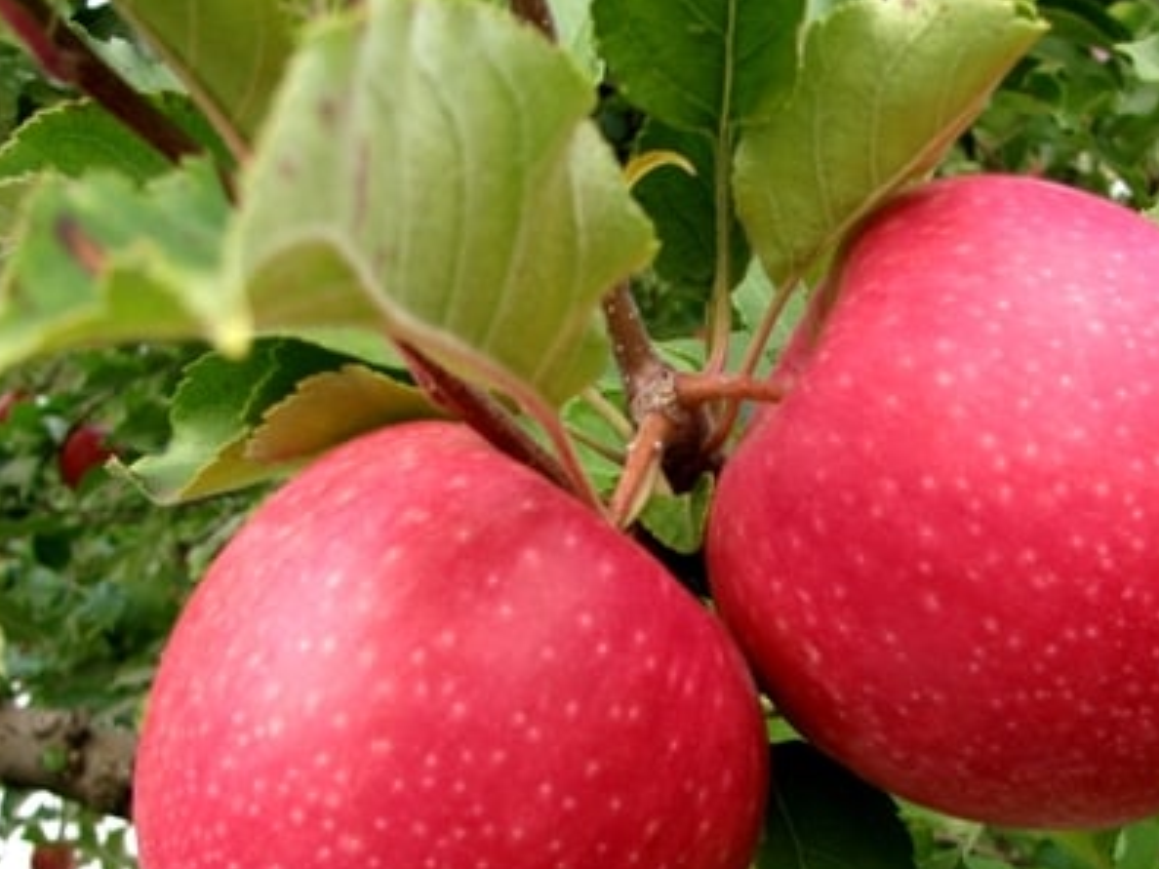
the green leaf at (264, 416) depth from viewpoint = 37 centimeters
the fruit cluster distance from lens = 34 centimeters
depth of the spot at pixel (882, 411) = 34 centimeters
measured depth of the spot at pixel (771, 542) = 35 centimeters
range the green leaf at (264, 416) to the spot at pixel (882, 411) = 8 centimeters
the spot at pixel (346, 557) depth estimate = 34 centimeters
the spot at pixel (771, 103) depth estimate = 37 centimeters
